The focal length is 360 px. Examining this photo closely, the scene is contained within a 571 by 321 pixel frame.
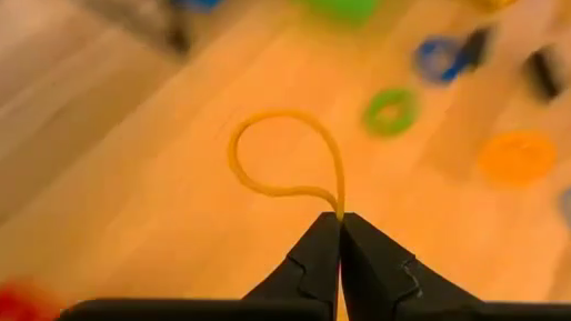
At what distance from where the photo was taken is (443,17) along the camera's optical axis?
407 mm

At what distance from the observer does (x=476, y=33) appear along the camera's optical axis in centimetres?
37.9

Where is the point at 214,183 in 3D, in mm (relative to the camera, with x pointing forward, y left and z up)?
(305, 59, -20)

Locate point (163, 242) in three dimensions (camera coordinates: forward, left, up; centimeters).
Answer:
(28.3, 9.4, -6.4)

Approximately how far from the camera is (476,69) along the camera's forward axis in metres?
0.37

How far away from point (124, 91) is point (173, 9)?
0.352ft

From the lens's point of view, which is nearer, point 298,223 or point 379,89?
point 298,223

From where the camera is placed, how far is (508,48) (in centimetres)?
38.9

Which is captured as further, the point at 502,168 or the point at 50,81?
the point at 50,81

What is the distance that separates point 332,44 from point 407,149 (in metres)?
0.14

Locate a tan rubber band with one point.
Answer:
(282, 157)

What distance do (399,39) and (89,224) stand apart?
0.35 m

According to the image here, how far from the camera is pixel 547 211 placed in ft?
0.99

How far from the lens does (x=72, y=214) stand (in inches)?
11.42

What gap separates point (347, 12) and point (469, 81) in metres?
0.15

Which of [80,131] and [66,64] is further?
[66,64]

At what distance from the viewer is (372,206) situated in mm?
300

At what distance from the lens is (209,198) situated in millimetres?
300
